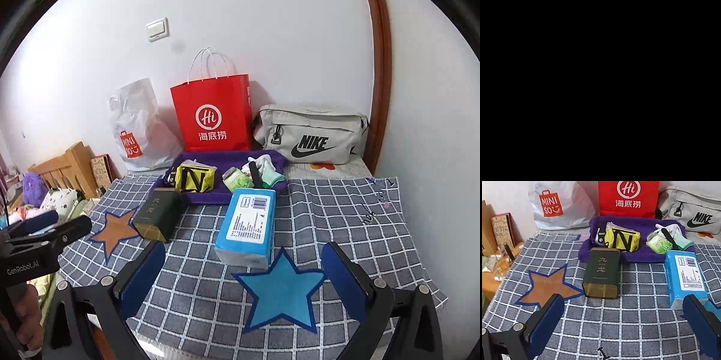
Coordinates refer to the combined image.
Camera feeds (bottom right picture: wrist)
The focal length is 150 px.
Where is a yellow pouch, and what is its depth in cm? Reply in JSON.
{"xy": [623, 242], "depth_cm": 46.5}
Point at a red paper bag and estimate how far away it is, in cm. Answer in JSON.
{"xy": [628, 187], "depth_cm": 50.7}
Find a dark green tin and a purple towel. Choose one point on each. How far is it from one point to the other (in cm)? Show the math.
Dark green tin: at (602, 277), depth ≈ 32.4 cm
Purple towel: at (640, 256), depth ≈ 42.7 cm
Offset across the image ≈ 10.6 cm
Depth offset = 42.7 - 32.4 = 10.3 cm
Total distance = sqrt(offset across the image^2 + depth offset^2) = sqrt(10.6^2 + 10.3^2) = 14.8 cm
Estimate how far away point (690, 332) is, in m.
0.285
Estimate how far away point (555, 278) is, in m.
0.380
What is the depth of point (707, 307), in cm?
33.0
